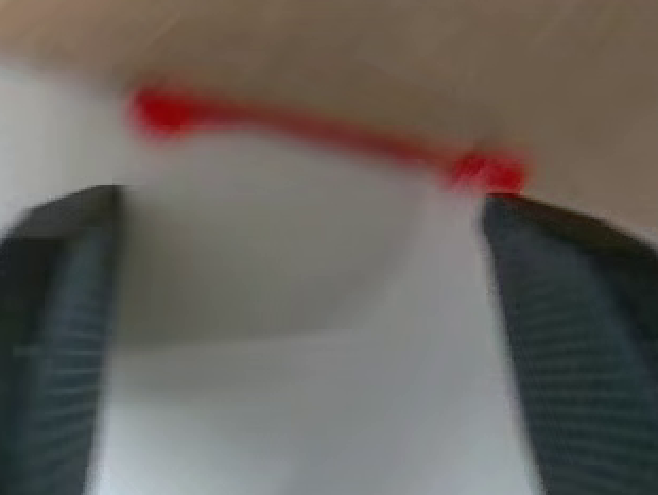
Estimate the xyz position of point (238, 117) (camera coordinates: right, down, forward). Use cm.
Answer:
(-1.1, -1.6, 10.3)

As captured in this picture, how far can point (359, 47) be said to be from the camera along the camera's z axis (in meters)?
0.08

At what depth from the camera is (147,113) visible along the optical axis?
0.327ft

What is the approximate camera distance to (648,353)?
69mm

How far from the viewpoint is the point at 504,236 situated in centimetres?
9.0

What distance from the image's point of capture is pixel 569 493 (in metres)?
0.08

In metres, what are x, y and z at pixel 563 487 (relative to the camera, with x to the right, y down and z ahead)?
(0.022, 0.023, 0.084)

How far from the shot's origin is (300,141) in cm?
10.5

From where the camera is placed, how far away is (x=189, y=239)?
99 millimetres

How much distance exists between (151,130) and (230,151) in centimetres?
1.0

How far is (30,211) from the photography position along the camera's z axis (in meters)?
0.08

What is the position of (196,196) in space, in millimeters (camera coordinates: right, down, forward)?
(-16, -6, 100)

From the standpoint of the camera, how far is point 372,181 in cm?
10.7
